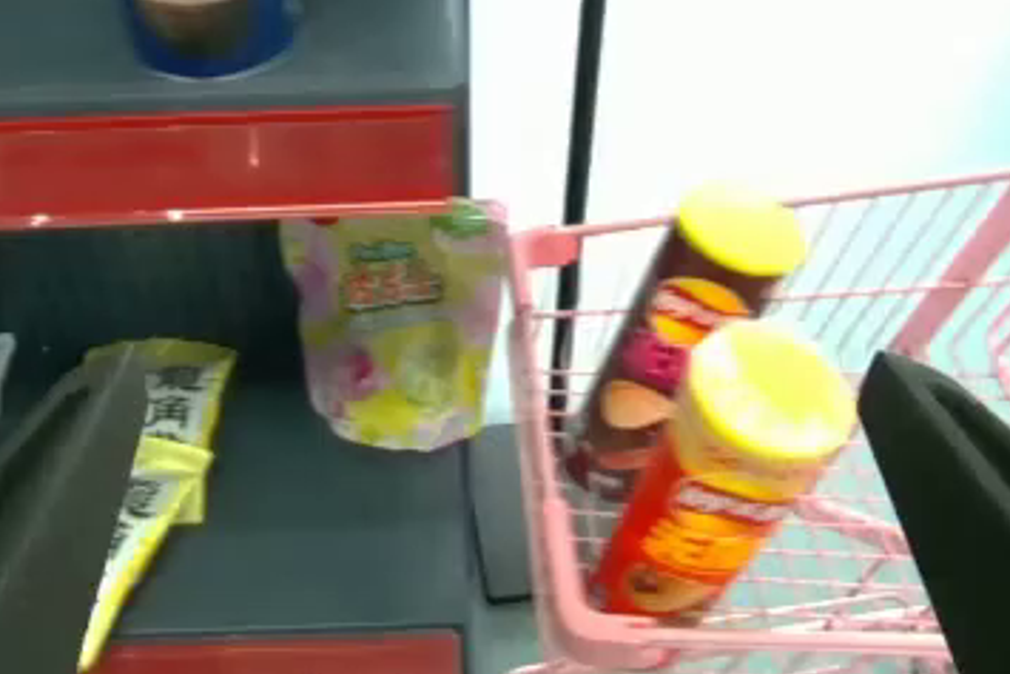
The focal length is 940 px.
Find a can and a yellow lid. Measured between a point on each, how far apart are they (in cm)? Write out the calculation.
Can: at (761, 428), depth ≈ 37.2 cm
Yellow lid: at (743, 231), depth ≈ 47.0 cm
Offset in the image plane ≈ 10.2 cm
Depth offset = 47.0 - 37.2 = 9.8 cm
Straight-line distance = sqrt(offset in the image plane^2 + depth offset^2) = sqrt(10.2^2 + 9.8^2) = 14.1 cm
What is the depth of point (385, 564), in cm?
69.4
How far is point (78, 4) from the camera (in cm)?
39.8
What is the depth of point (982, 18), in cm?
230.9
